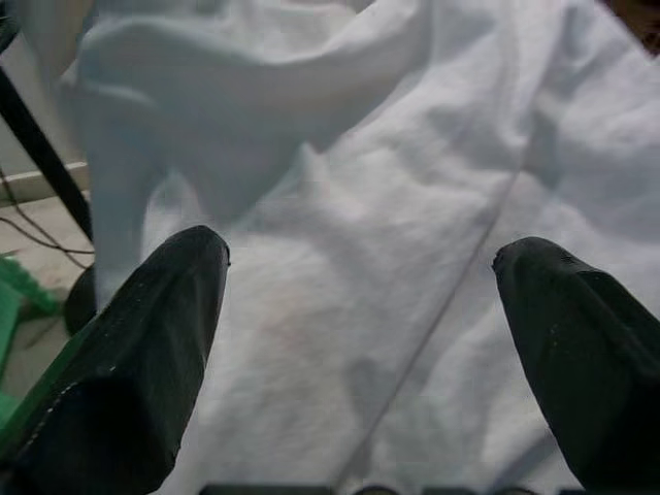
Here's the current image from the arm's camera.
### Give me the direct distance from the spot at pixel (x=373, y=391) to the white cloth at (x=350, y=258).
4.6 cm

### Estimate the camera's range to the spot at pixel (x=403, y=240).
14.2 cm

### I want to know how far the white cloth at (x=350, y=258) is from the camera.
14.3 cm

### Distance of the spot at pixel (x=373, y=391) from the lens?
14.1 cm

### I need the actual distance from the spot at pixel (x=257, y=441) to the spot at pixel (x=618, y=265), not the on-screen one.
14.9 cm

